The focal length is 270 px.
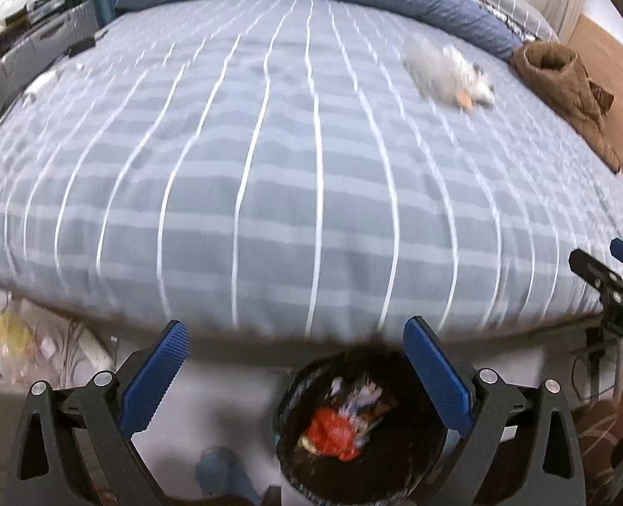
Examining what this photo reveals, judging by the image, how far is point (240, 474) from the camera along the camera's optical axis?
1.406ft

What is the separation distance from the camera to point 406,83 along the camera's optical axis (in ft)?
0.876

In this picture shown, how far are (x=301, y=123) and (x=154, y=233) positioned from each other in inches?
5.21

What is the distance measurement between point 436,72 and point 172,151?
298 mm

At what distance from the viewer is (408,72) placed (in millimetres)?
288

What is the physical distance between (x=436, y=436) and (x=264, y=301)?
15.68 inches

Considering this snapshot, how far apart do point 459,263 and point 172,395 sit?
65.0cm

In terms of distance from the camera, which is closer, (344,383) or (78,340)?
(344,383)

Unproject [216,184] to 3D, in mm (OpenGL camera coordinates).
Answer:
(-58, 42, -152)

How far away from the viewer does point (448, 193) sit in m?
0.180

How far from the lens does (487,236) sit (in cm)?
17.1

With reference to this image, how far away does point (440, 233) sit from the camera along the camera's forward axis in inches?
6.54

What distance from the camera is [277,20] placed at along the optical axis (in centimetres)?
36.5

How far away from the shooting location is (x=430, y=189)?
7.04 inches

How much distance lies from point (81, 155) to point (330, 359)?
1.274 feet

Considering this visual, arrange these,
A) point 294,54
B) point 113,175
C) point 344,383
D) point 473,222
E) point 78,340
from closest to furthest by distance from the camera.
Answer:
point 113,175 → point 473,222 → point 294,54 → point 344,383 → point 78,340

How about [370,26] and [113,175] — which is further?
[370,26]

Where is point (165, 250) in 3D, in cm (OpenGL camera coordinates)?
(-8.8, 0.1, -14.4)

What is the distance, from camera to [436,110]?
0.248m

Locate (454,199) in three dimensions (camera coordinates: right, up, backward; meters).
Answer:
(0.108, 0.040, -0.179)

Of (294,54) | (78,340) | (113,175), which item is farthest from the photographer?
(78,340)

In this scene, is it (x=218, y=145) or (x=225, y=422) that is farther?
(x=225, y=422)

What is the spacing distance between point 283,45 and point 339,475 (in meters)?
0.690
